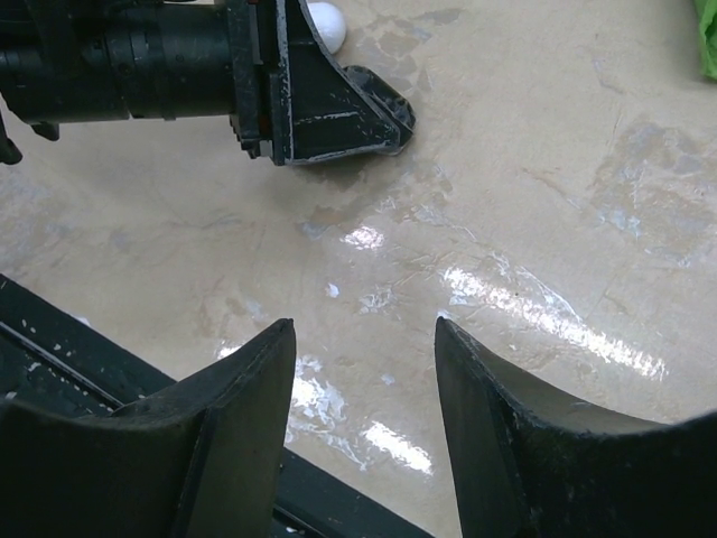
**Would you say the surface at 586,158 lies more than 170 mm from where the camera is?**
yes

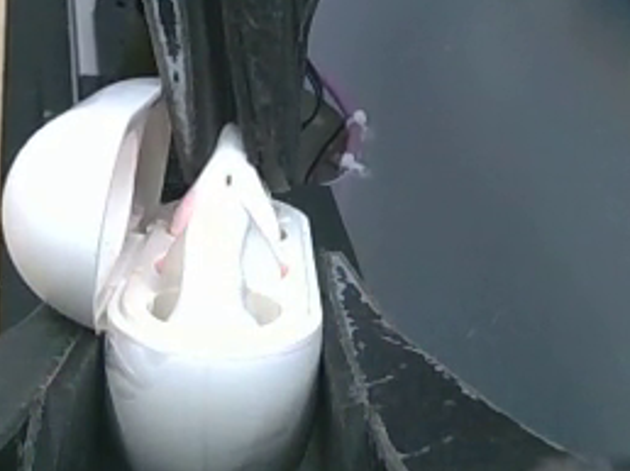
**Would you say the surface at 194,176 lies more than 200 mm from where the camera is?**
no

